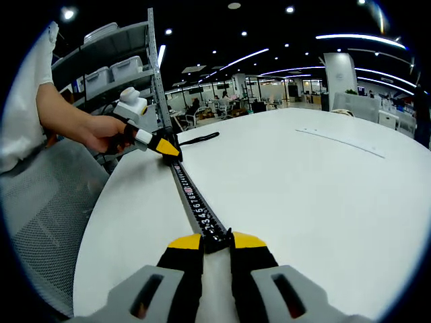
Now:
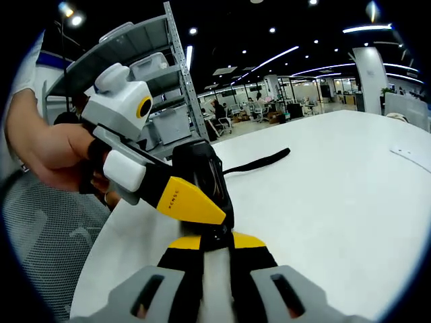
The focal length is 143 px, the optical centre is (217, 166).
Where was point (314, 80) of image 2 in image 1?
[283, 80]
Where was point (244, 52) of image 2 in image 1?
[214, 52]
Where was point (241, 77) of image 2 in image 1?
[209, 75]
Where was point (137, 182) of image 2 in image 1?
[146, 137]
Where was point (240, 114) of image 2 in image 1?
[205, 111]
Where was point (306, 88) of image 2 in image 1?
[273, 87]
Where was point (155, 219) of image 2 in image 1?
[143, 167]
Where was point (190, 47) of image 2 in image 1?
[163, 46]
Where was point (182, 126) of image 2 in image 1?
[151, 121]
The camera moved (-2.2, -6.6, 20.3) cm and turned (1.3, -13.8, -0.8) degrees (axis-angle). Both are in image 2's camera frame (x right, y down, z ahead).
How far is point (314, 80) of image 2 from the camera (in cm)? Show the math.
Match in image 1: (283, 80)
Lens distortion: too large to triangulate
Depth by eye ≈ 442.7 cm
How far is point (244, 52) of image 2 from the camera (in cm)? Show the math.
Match in image 1: (214, 52)
Lens distortion: too large to triangulate
Depth by eye ≈ 337.2 cm
